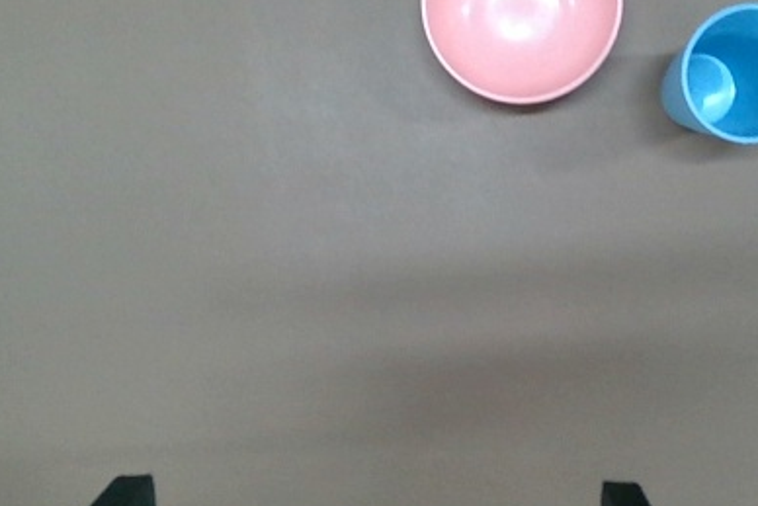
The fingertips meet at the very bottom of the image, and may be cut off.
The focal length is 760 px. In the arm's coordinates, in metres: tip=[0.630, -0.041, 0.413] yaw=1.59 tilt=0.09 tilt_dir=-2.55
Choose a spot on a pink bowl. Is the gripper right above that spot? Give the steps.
Pink bowl: pixel (518, 0)
Spot straight below the gripper: (442, 278)
Gap right in the image: about 0.059 m
Gap up in the image: about 0.203 m
Image right, in the arm's axes = (cos(yaw), sin(yaw)) = (cos(1.59), sin(1.59)) = (-0.019, 1.000)
Image up, in the arm's axes = (-sin(yaw), cos(yaw)) = (-1.000, -0.019)
Move = gap right * image right + gap up * image up = 0.059 * (-0.019, 1.000) + 0.203 * (-1.000, -0.019) = (-0.204, 0.055) m
Target = tip + move = (0.630, -0.041) + (-0.204, 0.055) = (0.426, 0.014) m
Length of the move = sqrt((-0.204)^2 + 0.055^2) = 0.211 m
Lined up (within 0.02 m)? 0.211 >= 0.02, so no
